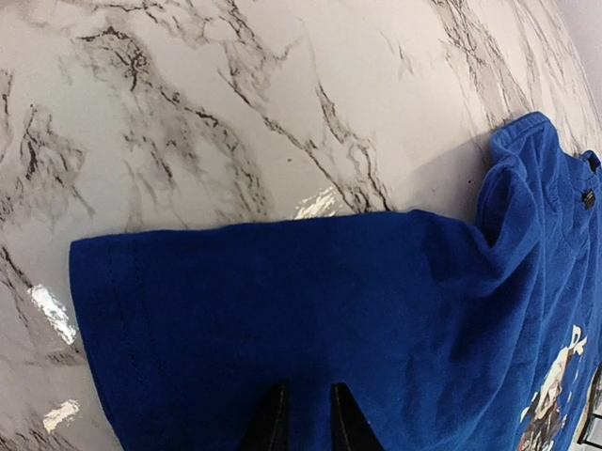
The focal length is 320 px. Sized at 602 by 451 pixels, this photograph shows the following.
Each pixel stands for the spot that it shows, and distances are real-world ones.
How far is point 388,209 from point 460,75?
92mm

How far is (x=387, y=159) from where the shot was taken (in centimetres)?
11.4

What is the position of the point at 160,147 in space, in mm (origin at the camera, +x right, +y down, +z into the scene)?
(-40, -23, 79)

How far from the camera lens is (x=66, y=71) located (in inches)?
2.53

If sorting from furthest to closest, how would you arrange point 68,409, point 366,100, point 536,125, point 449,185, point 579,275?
point 579,275 > point 536,125 > point 449,185 > point 366,100 > point 68,409

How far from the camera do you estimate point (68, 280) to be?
6.7 cm

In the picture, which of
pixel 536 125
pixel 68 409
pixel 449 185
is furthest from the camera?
pixel 536 125

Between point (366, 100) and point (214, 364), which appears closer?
point (214, 364)

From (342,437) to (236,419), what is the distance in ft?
0.130

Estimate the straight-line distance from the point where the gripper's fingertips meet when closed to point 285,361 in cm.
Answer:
1.5

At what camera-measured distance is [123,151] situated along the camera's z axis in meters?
0.074

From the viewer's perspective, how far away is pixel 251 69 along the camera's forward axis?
0.090 meters

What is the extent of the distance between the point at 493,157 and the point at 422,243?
0.212 feet

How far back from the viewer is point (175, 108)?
0.263 feet

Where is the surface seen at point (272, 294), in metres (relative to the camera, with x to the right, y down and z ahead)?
(-0.010, 0.019, 0.092)

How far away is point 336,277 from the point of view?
0.102m

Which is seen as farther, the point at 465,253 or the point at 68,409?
the point at 465,253

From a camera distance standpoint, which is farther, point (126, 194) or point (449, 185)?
point (449, 185)

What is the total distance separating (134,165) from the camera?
0.248 feet

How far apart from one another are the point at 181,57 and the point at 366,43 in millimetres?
72

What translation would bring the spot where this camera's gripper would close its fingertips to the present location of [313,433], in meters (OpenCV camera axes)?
(0.001, 0.019, 0.005)

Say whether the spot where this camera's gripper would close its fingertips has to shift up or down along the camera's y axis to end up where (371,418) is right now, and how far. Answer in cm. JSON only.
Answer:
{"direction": "down", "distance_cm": 2.0}

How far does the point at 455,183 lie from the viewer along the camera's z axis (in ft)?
0.436

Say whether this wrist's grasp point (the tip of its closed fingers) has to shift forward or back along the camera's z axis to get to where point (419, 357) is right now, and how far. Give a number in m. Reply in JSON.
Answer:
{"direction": "forward", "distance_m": 0.025}

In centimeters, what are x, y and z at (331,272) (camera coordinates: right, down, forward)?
(0.8, 1.3, 10.1)

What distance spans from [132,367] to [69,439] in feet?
0.119

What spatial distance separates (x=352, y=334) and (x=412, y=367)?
0.036 meters
